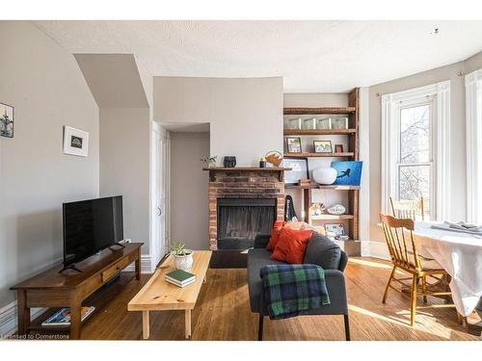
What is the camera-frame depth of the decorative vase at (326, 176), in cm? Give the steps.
Edges: (312, 175), (337, 175)
Physical size parallel to the image plane ≈ 38.9 cm
Apparent size = 337 - 312 = 25 px
Focal length ≈ 210 px
Distance from the camera = focal length · physical size / apparent size = 210 · 38.9 / 25 = 326.8 cm
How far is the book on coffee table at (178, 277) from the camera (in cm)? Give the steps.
Edges: (166, 273), (192, 282)
Physical size parallel to the image plane ≈ 22.7 cm
Apparent size = √((192 - 166)² + (282 - 273)²) = 28 px
Distance from the camera = focal length · physical size / apparent size = 210 · 22.7 / 28 = 170.2 cm
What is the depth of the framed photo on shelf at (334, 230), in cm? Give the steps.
Edges: (324, 229), (345, 229)
Physical size parallel to the image plane ≈ 34.3 cm
Apparent size = 345 - 324 = 21 px
Distance from the camera = focal length · physical size / apparent size = 210 · 34.3 / 21 = 343.0 cm
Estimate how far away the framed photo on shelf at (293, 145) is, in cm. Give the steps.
Edges: (293, 136), (293, 153)
Physical size parallel to the image plane ≈ 27.2 cm
Apparent size = 153 - 136 = 17 px
Distance from the camera = focal length · physical size / apparent size = 210 · 27.2 / 17 = 336.0 cm
